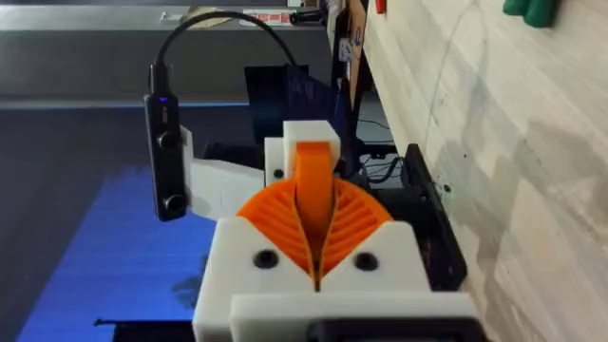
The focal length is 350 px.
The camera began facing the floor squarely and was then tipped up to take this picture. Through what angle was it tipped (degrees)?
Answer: 88°
